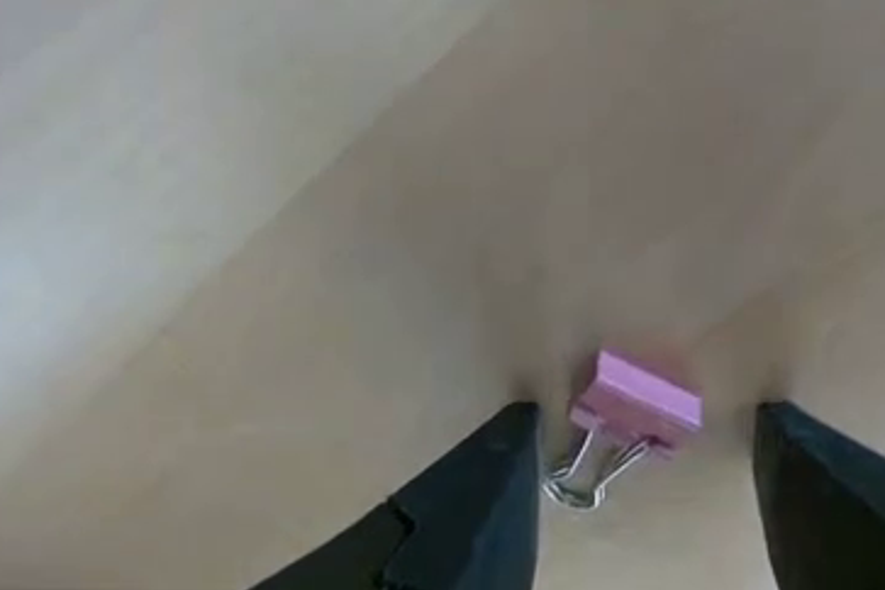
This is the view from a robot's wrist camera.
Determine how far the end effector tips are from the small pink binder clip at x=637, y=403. About 0.8 centimeters straight-line.
